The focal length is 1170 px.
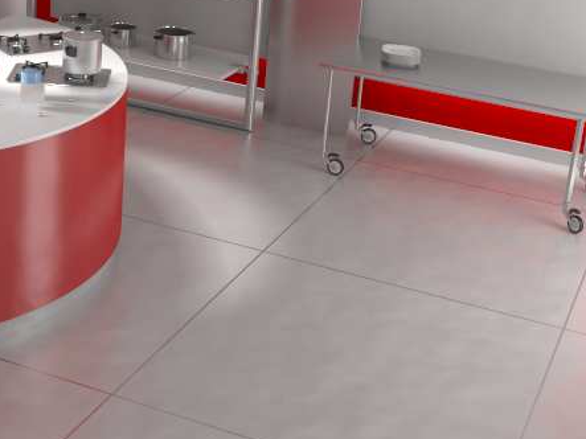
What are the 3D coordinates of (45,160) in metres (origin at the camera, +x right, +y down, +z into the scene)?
(-1.01, -0.24, 4.75)

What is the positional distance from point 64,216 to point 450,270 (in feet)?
6.61

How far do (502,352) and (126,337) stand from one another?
163cm

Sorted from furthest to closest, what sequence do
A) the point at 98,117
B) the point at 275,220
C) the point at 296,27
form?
the point at 296,27, the point at 275,220, the point at 98,117

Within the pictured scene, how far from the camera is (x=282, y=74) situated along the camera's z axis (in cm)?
758

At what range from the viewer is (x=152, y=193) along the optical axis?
21.2 ft

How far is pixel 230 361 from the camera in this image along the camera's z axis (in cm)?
494

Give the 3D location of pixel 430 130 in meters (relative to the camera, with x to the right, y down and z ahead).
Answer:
(0.90, -0.59, 7.71)

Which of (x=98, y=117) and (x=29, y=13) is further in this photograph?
(x=29, y=13)

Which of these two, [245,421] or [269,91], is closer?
[245,421]

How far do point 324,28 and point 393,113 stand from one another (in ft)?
2.65

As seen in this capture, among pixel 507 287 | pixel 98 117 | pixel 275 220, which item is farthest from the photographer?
pixel 275 220

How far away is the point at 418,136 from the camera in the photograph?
25.3 feet

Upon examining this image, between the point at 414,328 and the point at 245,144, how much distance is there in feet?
7.64

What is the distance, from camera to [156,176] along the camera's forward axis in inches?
264

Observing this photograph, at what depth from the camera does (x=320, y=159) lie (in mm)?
7179

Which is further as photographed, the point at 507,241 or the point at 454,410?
the point at 507,241

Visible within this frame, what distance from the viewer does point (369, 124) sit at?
7.46 meters

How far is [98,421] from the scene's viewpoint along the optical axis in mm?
4465

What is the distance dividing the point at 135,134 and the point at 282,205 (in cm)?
132

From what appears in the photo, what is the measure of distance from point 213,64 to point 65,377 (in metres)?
3.16

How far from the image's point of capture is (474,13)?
7.04 m

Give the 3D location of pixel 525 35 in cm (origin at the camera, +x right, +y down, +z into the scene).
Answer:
(139, -110, 697)
